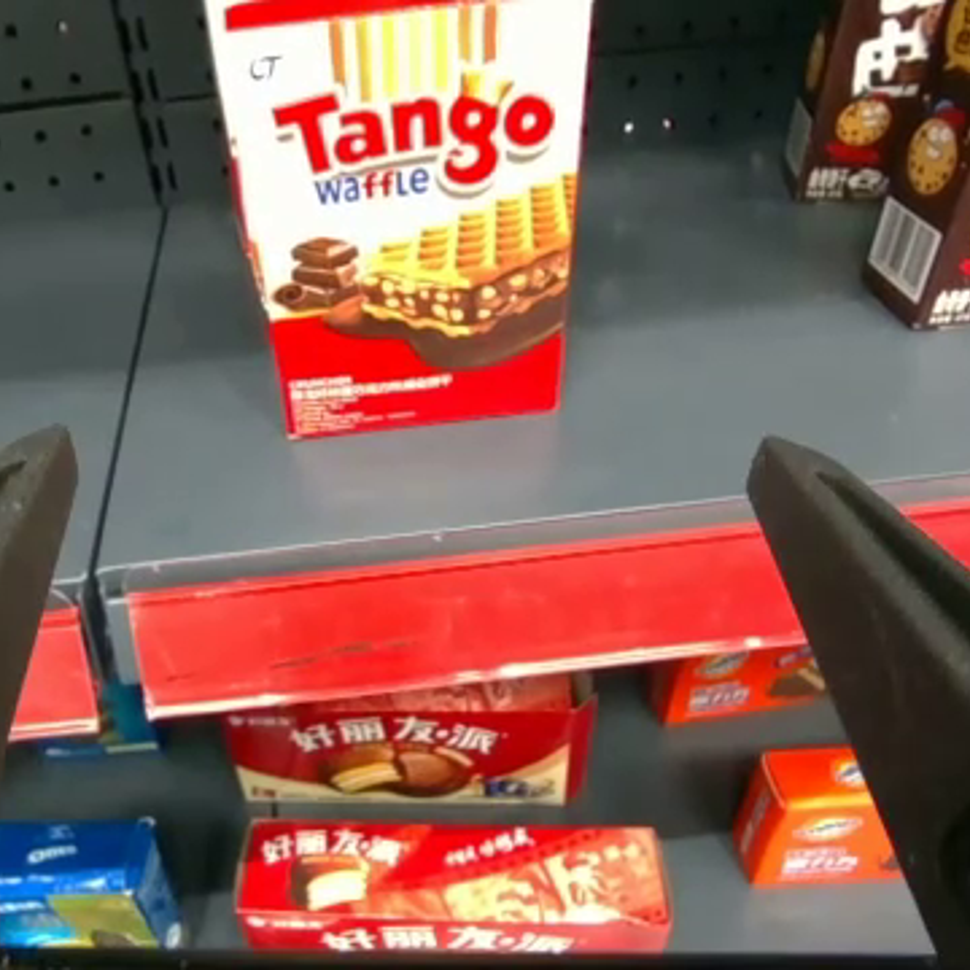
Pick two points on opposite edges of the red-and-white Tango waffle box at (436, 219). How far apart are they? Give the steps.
Real size: about 10.6 cm
Edge pixels: (241, 219), (575, 219)
Size in the image = 575 - 241 = 334 px
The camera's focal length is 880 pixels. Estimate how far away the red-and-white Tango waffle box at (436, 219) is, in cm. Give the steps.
Depth = focal length * real size / size in the image = 880 * 10.6 / 334 = 27.9 cm
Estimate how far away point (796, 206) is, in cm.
42.2
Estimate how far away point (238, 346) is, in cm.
36.5
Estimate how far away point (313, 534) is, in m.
0.274
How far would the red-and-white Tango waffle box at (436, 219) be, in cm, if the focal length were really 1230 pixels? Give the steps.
Depth = focal length * real size / size in the image = 1230 * 10.6 / 334 = 39.0 cm
